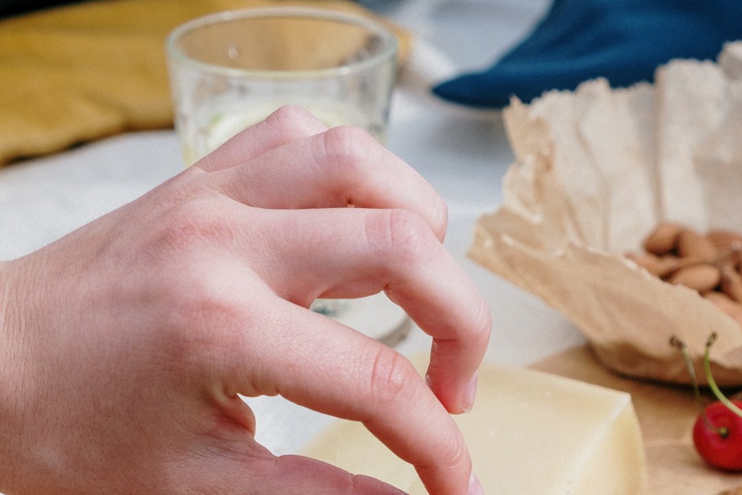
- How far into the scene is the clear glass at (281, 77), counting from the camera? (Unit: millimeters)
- About 655 millimeters
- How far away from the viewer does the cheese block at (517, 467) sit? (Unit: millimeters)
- About 576 millimeters
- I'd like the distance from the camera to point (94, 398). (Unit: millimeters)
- About 426 millimeters
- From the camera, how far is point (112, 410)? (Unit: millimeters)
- About 426 millimeters
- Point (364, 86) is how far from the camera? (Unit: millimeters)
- About 675 millimeters
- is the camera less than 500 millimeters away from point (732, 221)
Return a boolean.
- False
